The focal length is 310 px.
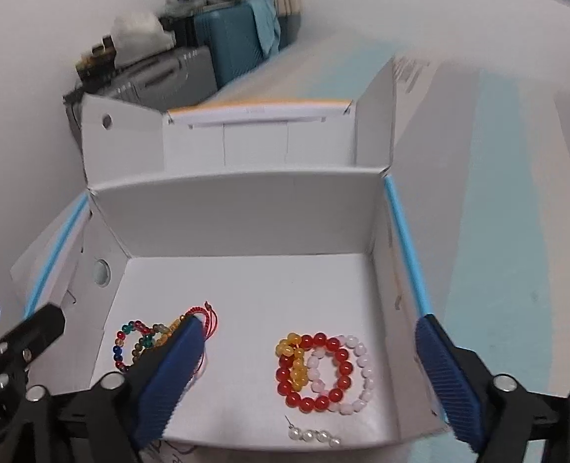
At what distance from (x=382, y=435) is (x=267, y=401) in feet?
0.357

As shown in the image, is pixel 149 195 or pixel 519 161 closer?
pixel 149 195

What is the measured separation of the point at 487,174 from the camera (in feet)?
1.528

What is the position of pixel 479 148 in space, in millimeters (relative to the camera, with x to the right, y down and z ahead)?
(402, -178, 530)

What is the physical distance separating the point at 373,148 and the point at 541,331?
0.300 metres

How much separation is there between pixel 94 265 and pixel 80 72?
762 millimetres

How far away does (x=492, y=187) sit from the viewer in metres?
0.439

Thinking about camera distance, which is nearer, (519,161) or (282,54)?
(519,161)

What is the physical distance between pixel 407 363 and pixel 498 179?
435 mm

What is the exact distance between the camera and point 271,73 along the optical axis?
856mm

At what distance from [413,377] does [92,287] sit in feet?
1.119

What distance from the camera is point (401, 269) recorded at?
0.733 feet

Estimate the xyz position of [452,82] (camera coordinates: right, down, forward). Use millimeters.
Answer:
(514, -479, 774)

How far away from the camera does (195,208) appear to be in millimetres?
323

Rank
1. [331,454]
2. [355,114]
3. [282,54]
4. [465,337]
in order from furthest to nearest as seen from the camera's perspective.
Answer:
1. [282,54]
2. [355,114]
3. [465,337]
4. [331,454]

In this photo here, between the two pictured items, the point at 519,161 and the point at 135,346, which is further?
the point at 519,161

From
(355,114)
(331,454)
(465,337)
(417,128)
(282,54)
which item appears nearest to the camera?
(331,454)

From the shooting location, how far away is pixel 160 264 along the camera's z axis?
14.79 inches

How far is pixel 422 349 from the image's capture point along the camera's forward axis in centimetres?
9.7

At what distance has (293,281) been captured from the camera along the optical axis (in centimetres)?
34.2

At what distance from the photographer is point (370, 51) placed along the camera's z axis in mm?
939

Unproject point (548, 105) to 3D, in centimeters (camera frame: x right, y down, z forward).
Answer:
(86.4, -43.8, 66.9)

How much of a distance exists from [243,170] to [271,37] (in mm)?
1014
